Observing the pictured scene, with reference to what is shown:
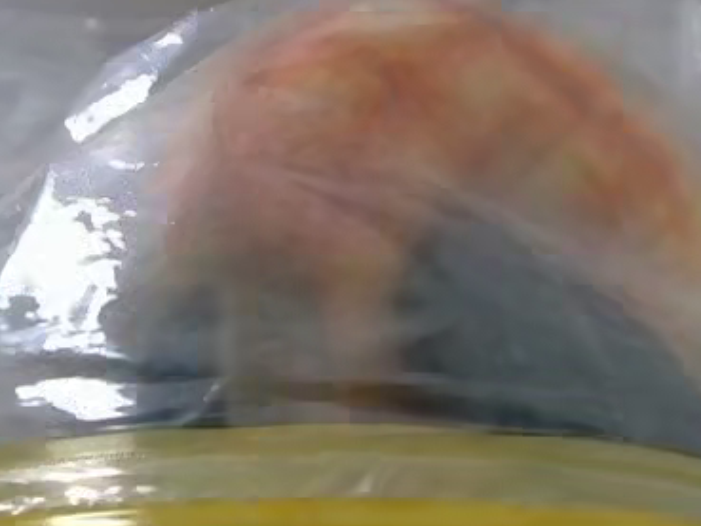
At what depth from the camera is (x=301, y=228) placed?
0.151 meters

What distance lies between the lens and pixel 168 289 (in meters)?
0.141

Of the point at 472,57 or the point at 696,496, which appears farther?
the point at 472,57

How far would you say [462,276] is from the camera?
6.09 inches

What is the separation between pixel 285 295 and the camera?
0.462 ft

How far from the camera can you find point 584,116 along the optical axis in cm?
19.8

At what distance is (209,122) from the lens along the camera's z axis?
166mm

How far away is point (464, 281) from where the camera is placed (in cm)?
15.4

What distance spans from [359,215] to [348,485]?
0.280 feet

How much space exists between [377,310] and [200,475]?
70mm

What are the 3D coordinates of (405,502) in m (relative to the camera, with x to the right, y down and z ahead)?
(0.005, 0.023, 0.075)

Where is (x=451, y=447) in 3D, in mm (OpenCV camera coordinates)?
(10, 19, 81)

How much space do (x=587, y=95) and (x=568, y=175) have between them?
2.9cm

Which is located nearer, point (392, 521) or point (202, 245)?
point (392, 521)

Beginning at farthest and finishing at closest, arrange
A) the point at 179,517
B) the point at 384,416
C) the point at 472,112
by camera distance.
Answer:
1. the point at 472,112
2. the point at 384,416
3. the point at 179,517

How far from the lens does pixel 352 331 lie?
5.47 inches

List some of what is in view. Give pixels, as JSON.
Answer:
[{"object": "film", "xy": [449, 147]}]

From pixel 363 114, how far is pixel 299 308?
5.6cm
